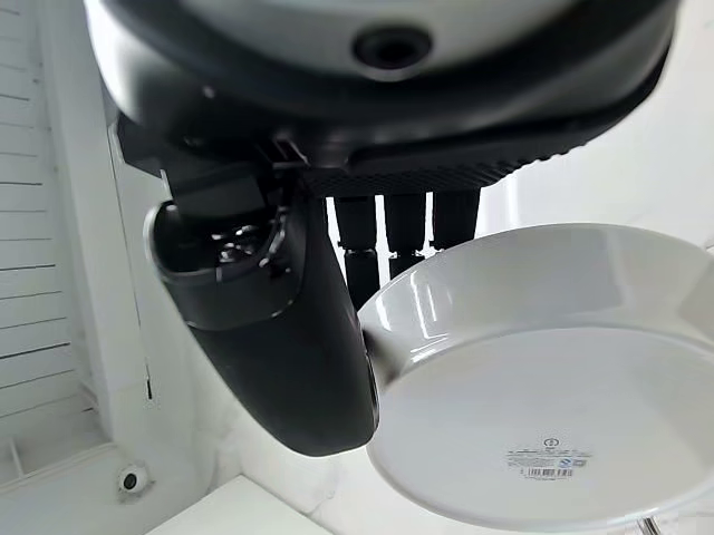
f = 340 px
Operator: Tell me how far into the scene point (693,478) sits, measured from the camera. Answer in inches.
Robot: about 5.1 inches
Operator: depth from camera for point (523,272)
Answer in inches.
Robot: about 3.9 inches
Operator: Quick sanity check: point (202,509) more than 30 inches out from the camera? Write 1 for yes and 0 for no.
Robot: 1
Operator: Point (468,516): how much farther than point (301,226) (inches)?
Robot: about 4.1 inches
